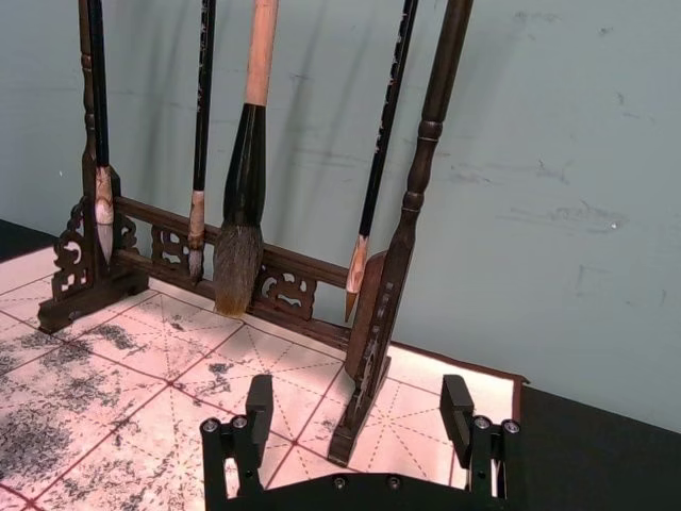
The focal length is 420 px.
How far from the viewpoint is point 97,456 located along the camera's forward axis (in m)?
0.241

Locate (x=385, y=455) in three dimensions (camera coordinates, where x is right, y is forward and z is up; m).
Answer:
(0.032, 0.275, -0.131)

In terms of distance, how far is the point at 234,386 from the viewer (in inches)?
12.28

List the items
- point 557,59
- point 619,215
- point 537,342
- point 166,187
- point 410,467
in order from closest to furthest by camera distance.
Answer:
point 410,467
point 557,59
point 619,215
point 537,342
point 166,187

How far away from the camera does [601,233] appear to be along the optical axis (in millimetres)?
331

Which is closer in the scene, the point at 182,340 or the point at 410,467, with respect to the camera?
the point at 410,467

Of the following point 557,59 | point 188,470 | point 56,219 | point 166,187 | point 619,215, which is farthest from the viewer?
point 56,219

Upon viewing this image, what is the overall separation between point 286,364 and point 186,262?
0.378 ft

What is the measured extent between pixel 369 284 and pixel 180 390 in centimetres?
15.8

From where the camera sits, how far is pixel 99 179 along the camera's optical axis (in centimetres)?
30.9

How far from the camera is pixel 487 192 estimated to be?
347mm

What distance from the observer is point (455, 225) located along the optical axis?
0.363 metres

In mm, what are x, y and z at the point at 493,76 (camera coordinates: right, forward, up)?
(119, 319, 138)

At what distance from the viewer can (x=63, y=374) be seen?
0.295 meters

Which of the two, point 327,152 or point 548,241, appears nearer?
point 548,241

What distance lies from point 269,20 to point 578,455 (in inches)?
13.79

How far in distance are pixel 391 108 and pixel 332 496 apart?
7.33 inches

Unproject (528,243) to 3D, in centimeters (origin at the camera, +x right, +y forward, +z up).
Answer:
(15.9, 35.0, 1.1)

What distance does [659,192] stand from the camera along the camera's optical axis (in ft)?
1.019

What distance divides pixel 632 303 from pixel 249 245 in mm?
310

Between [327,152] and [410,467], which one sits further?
[327,152]

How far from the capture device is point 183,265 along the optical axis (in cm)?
32.9

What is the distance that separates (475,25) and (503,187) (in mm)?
126
